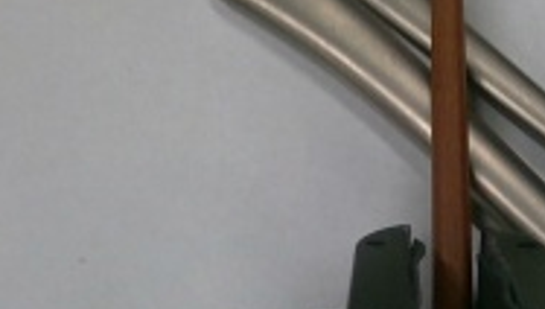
**Question:** How far away does the surface at (80,278) sit from the point where this was shot?
[1] 3.9 centimetres [2] 12.5 centimetres [3] 22.4 centimetres [4] 7.0 centimetres
**Answer:** 2

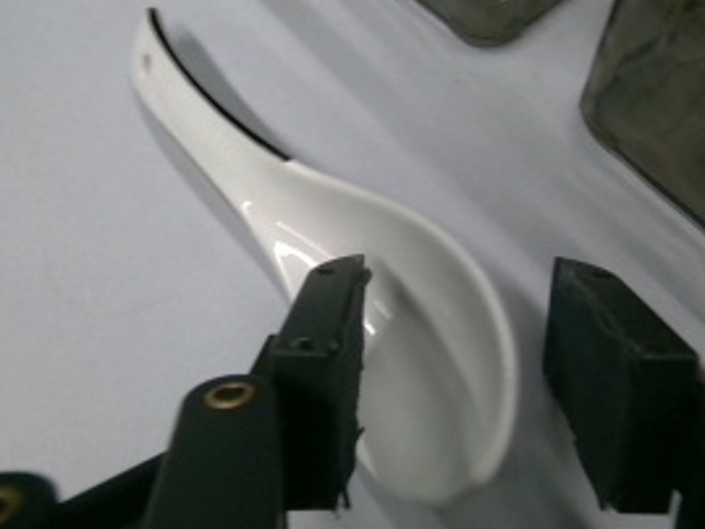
**Question:** How far away does the surface at (134,147) sit from the point where this was shot?
[1] 14.3 centimetres [2] 20.5 centimetres
**Answer:** 1

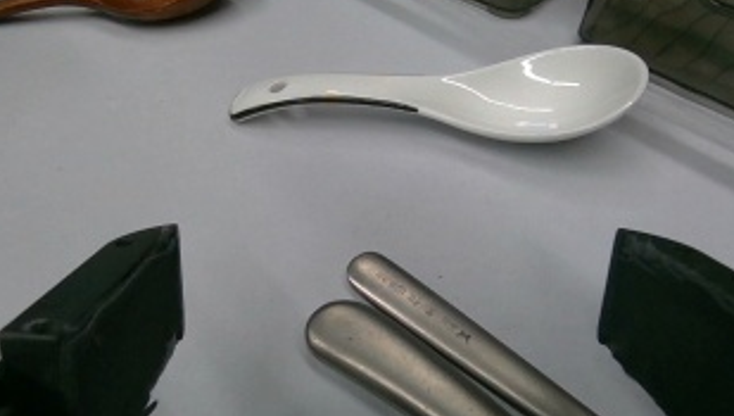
**Question:** How far away does the surface at (281,265) sit from the point where this was shot?
[1] 25.7 centimetres [2] 14.5 centimetres
**Answer:** 2

